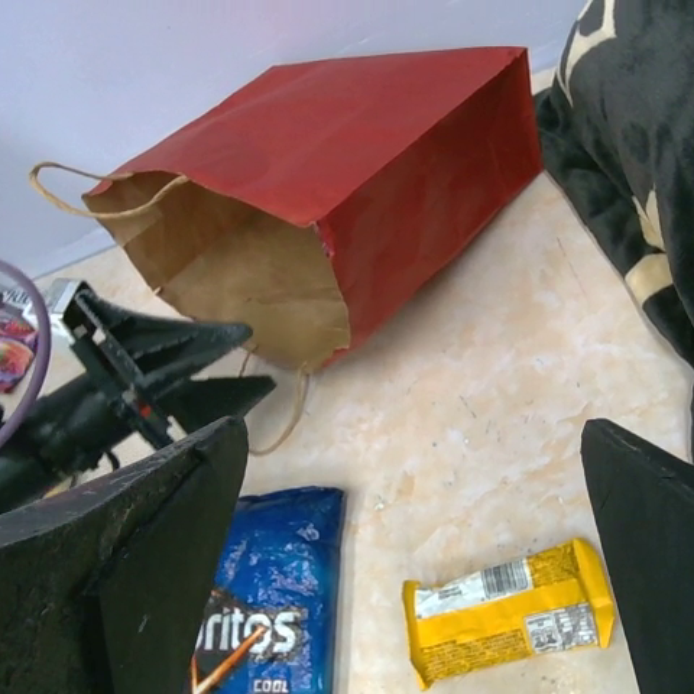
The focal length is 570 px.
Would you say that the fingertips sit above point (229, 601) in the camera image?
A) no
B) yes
B
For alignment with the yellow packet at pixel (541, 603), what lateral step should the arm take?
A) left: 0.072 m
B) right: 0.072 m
B
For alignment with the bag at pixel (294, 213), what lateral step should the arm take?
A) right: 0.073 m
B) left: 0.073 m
B
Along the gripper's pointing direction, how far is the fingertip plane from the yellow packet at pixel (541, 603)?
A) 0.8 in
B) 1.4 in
A
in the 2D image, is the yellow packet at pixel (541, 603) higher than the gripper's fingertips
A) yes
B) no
B
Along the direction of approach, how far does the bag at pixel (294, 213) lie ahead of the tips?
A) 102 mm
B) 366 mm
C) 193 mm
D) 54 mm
C
